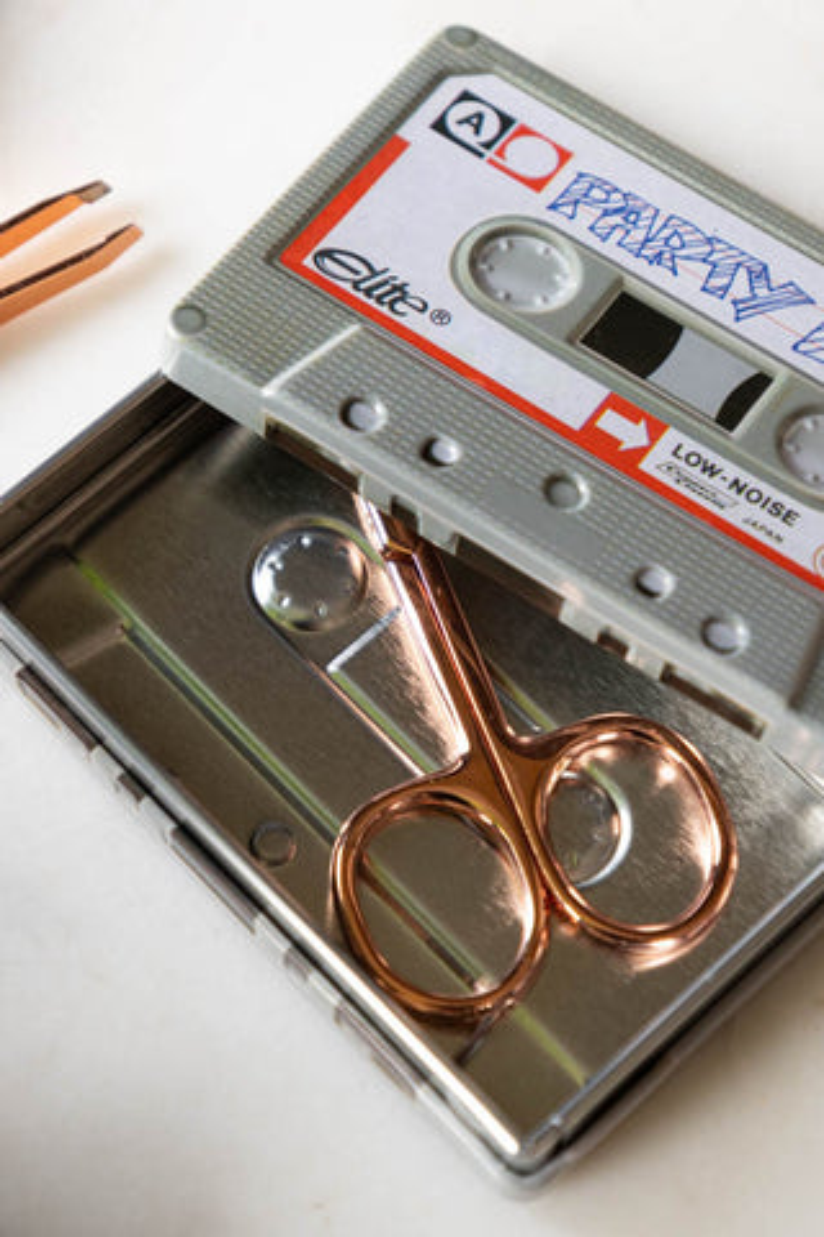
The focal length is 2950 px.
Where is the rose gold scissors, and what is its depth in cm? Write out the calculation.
Position in the image: (513, 802)
Endpoints: (374, 519), (606, 941)
Apparent span = √((606 - 374)² + (941 - 519)²) = 482 px
Actual span ≈ 5.8 cm
Depth = focal length × actual span / apparent span = 2950 × 5.8 / 482 = 35.5 cm
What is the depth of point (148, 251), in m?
0.412
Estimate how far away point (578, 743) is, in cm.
35.9
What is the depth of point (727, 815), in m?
0.357
